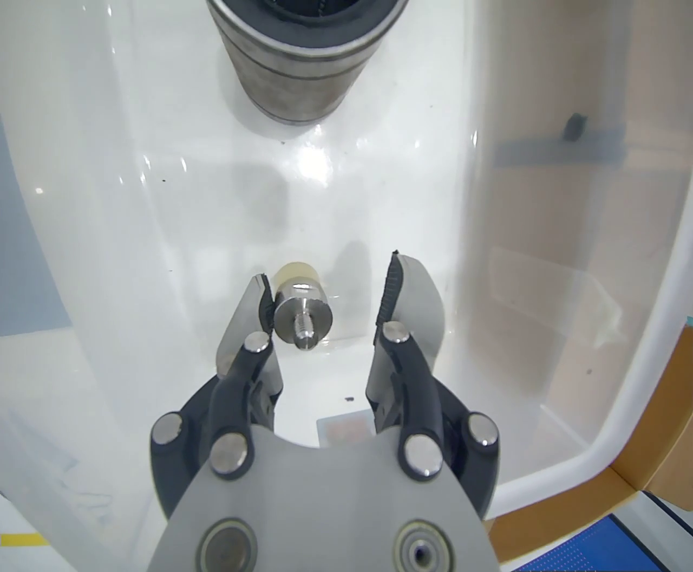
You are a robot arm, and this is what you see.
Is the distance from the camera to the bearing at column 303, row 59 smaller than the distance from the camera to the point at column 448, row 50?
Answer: Yes
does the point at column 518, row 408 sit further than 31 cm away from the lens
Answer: No
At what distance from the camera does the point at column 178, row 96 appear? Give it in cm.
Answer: 10.8 cm
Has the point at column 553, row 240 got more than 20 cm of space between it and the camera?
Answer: No
